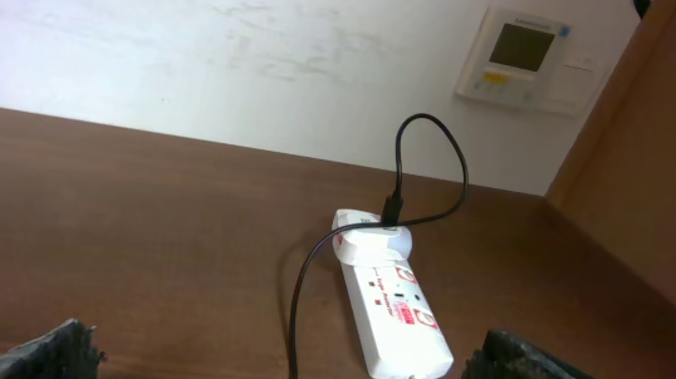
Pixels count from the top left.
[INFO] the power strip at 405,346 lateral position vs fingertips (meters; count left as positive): -0.086
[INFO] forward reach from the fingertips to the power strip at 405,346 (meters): 0.157
